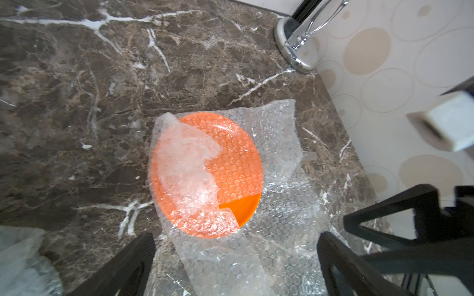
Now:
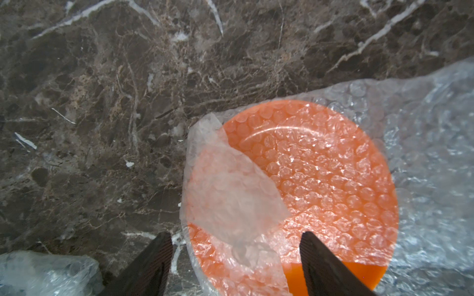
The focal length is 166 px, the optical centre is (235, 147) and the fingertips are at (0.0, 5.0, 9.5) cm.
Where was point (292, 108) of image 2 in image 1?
[214, 116]
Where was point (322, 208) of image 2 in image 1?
[231, 170]
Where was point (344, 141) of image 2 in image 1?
[238, 134]
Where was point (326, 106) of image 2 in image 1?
[229, 117]
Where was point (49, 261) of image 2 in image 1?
out of view
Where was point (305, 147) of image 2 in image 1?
[221, 137]
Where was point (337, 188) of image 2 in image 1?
[237, 159]
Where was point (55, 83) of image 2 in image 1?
out of view
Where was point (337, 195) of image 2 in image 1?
[237, 163]
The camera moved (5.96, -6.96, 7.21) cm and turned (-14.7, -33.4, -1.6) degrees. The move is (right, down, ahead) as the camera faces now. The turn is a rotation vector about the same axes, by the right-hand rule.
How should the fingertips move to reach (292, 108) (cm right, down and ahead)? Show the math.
In image 1: (214, 116)
Lens distortion: small
With the camera's turn undone = (214, 116) rotated by (14.7, 33.4, 1.6) degrees = (322, 62)
Parallax in y = 62 - 108 = -46 px
Pixels from centre = 62 - 147 = -85 px
Depth = (focal length * move down - pixels from centre * move ahead) / parallax = (166 * (-6.96) - (-85) * 7.21) / (-46) = (-1155.36 - (-612.85)) / (-46) = -542.51 / (-46) = 11.8 cm
Right of the camera: about 4.1 cm
Down from the camera: about -2.6 cm
From the fingertips = (right, down, depth) - fingertips = (4.1, -2.6, 11.8) - (0.0, 5.0, 9.5) = (4.1, -7.6, 2.3) cm
Is that point where the fingertips would close? no
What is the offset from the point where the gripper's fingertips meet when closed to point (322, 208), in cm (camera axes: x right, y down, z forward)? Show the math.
In image 1: (231, 170)
Lens distortion: small
With the camera's turn undone = (231, 170) rotated by (14.7, 33.4, 1.6) degrees = (339, 128)
Parallax in y = 128 - 208 = -80 px
Pixels from centre = 128 - 147 = -19 px
Depth = (focal length * move down - pixels from centre * move ahead) / parallax = (166 * (-6.96) - (-19) * 7.21) / (-80) = (-1155.36 - (-136.99)) / (-80) = -1018.37 / (-80) = 12.7 cm
Right of the camera: about 6.7 cm
Down from the camera: about 4.4 cm
From the fingertips = (right, down, depth) - fingertips = (6.7, 4.4, 12.7) - (0.0, 5.0, 9.5) = (6.7, -0.6, 3.2) cm
Is that point where the fingertips would close? no
